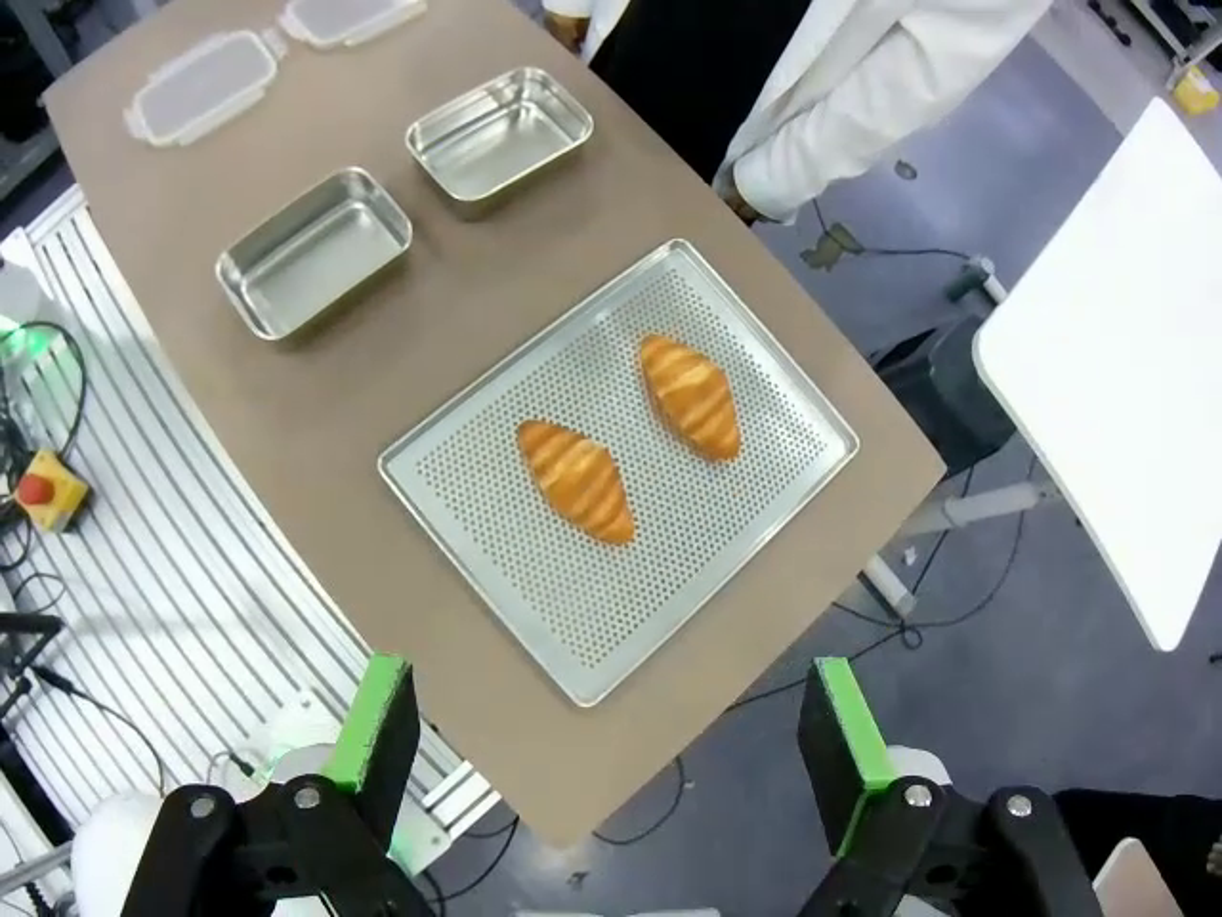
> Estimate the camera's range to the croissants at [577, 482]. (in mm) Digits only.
622
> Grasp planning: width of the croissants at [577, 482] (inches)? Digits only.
2.8
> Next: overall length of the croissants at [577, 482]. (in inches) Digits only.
5.5
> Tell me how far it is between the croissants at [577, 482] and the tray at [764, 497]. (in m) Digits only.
0.204
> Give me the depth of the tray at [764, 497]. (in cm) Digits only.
69.9
